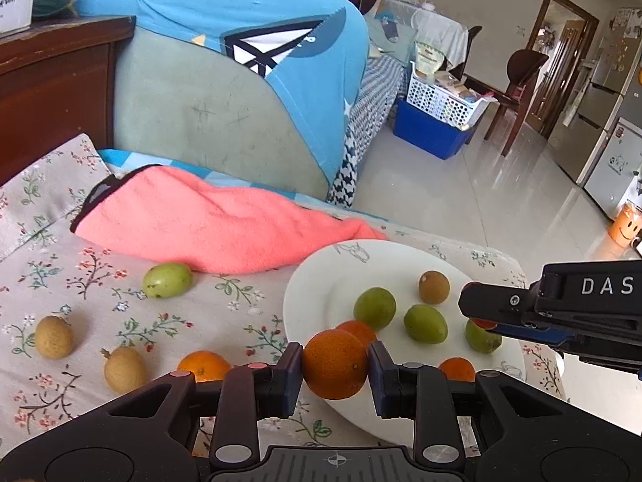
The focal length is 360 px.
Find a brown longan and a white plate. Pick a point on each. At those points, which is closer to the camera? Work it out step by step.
Brown longan: pixel (434, 287), depth ≈ 29.8 cm
White plate: pixel (310, 288), depth ≈ 27.0 cm
Compare the depths: 27.0 < 29.8
Answer: white plate
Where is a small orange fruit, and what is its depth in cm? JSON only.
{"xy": [334, 364], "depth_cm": 13.0}
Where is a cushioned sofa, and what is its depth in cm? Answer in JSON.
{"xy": [224, 113], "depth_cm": 37.2}
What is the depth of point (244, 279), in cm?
27.8
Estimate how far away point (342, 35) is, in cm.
31.0
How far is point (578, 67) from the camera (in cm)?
314.4
